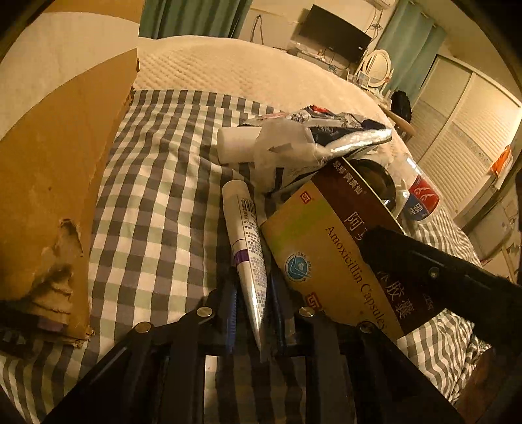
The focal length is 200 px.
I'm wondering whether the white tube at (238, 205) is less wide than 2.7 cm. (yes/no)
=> yes
